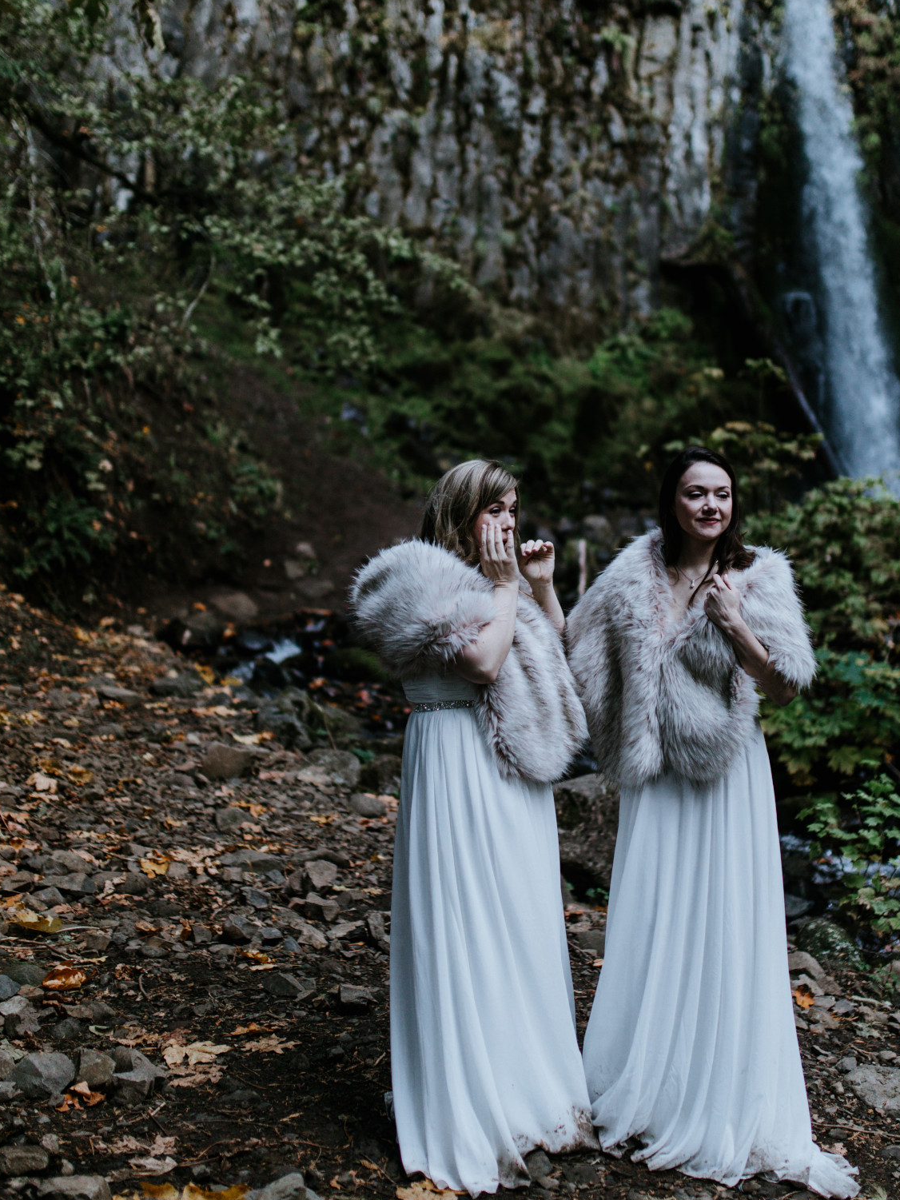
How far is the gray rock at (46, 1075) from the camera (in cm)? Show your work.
Edges: (9, 1074), (75, 1074)
True span ≈ 19.7 cm
Apparent span = 75 - 9 = 66 px
Focal length ≈ 1060 px
Depth = focal length * true span / apparent span = 1060 * 19.7 / 66 = 316.4 cm
